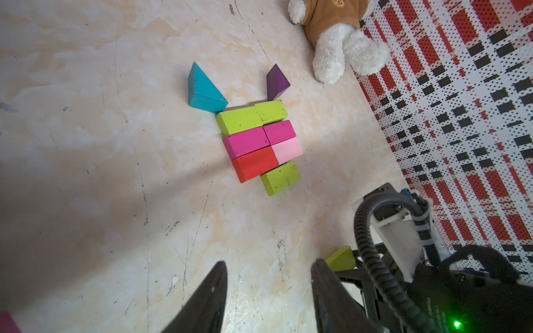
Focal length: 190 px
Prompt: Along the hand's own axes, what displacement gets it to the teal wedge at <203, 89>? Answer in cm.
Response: left: 7.6 cm, up: 6.3 cm and forward: 16.7 cm

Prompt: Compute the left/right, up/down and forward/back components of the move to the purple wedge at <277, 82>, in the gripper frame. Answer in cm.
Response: right: 1.2 cm, up: 6.2 cm and forward: 26.4 cm

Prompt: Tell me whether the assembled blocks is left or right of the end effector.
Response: left

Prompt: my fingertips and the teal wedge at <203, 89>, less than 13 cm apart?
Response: no

